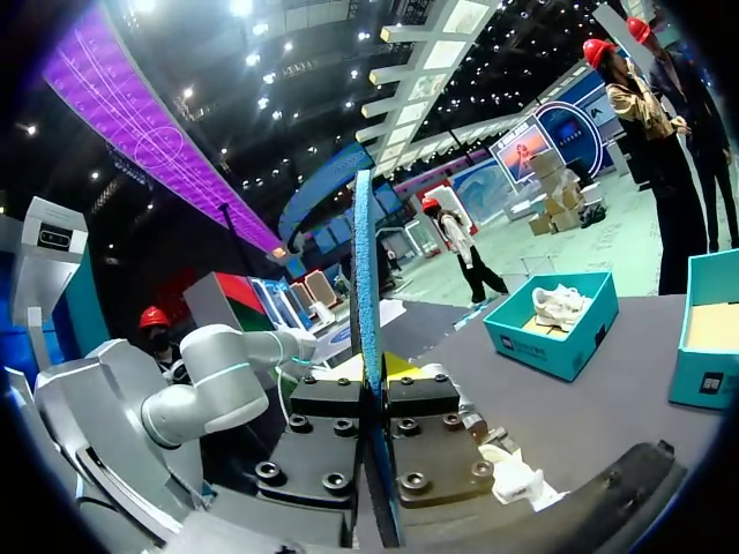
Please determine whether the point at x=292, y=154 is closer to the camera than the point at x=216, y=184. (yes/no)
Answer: No
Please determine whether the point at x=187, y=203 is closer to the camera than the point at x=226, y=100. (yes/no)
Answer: No
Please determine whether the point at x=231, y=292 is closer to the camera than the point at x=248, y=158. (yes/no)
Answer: Yes
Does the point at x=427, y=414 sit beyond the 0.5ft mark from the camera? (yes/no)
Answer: No
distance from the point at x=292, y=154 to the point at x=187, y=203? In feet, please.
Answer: 12.8ft
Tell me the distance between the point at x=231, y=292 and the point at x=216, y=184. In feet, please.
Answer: 11.1ft
